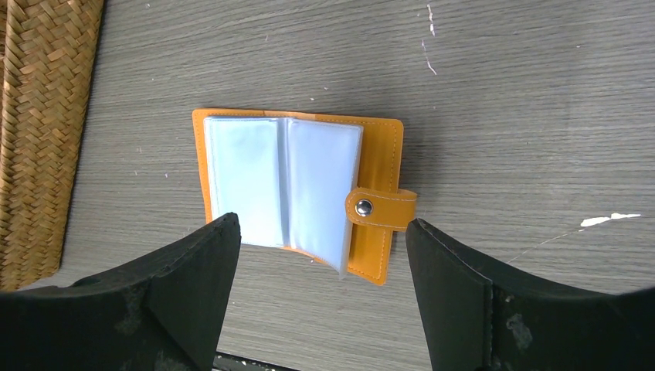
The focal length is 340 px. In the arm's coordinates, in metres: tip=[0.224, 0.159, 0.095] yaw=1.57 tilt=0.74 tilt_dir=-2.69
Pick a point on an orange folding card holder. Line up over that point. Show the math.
Orange folding card holder: at (391, 200)
Spot straight below the gripper: (349, 202)
Offset right in the picture ≈ 0.022 m
Offset up in the picture ≈ 0.002 m
Picture right, in the arm's axes = (cos(yaw), sin(yaw)) = (cos(1.57), sin(1.57)) = (0.001, 1.000)
Picture up, in the arm's axes = (-sin(yaw), cos(yaw)) = (-1.000, 0.001)
Move = offset right × picture right + offset up × picture up = 0.022 × (0.001, 1.000) + 0.002 × (-1.000, 0.001) = (-0.002, 0.022) m
Goal = tip + move = (0.224, 0.159) + (-0.002, 0.022) = (0.222, 0.181) m
Length of the move = √((-0.002)² + 0.022²) = 0.022 m
Lined up before moving (within 0.02 m)? 0.022 ≥ 0.02, so no
